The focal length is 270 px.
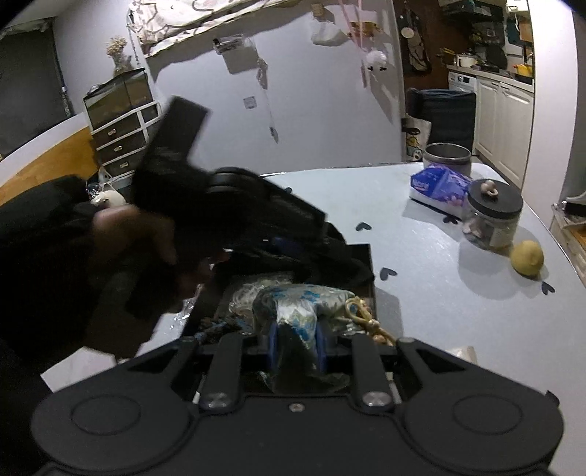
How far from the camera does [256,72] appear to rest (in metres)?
1.005

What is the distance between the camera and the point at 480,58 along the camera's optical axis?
1.798 metres

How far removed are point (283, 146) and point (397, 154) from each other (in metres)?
0.555

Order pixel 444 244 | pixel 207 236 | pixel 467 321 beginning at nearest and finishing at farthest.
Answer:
pixel 207 236
pixel 467 321
pixel 444 244

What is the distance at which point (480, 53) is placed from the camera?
181.6 centimetres

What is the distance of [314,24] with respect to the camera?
0.829m

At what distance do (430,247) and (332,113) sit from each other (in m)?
0.946

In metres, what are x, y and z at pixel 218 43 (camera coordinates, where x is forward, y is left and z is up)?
(0.883, 0.348, 0.913)

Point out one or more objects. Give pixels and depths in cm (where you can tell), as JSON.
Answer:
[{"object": "wooden floor", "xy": [48, 165]}, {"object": "light table", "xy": [458, 322], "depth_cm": 28.4}]

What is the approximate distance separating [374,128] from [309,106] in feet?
1.031

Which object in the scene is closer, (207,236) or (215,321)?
(207,236)

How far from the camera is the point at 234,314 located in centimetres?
31.2

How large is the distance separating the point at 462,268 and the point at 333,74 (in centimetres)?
102.0

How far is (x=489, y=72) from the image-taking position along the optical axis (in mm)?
1513

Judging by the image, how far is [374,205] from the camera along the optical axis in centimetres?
50.5

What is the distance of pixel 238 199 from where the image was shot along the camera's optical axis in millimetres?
158

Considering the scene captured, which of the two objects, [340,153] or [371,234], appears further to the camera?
[340,153]

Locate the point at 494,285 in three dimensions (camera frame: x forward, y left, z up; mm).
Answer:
(309, -273, -43)
